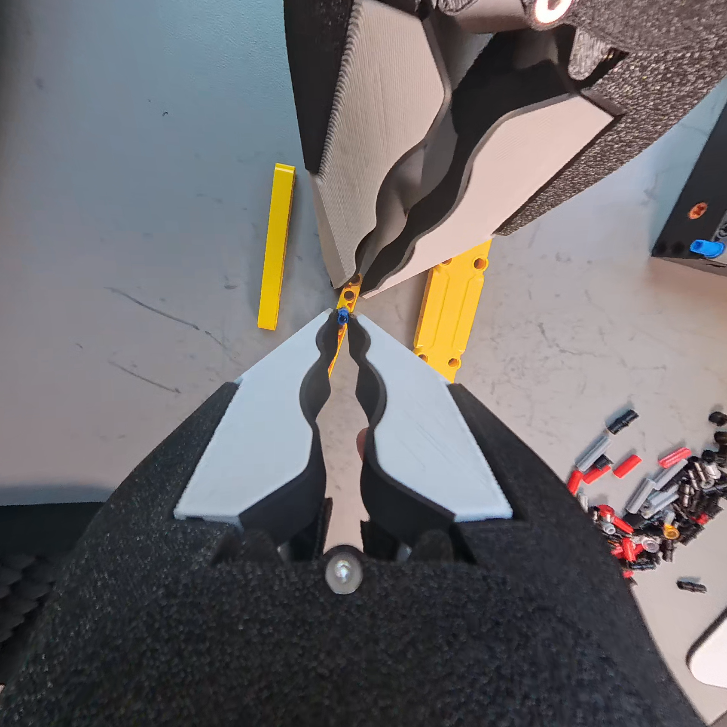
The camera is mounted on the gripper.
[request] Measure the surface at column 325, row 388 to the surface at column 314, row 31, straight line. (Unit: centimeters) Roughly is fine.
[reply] 8 cm
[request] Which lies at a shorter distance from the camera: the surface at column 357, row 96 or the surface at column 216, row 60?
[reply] the surface at column 357, row 96
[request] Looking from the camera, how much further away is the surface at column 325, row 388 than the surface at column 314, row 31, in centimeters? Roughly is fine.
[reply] 4 cm
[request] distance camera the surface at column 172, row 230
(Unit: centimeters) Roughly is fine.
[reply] 15 cm
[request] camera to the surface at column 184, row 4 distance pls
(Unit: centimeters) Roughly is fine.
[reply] 12 cm
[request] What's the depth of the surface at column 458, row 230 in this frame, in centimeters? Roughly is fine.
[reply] 11 cm
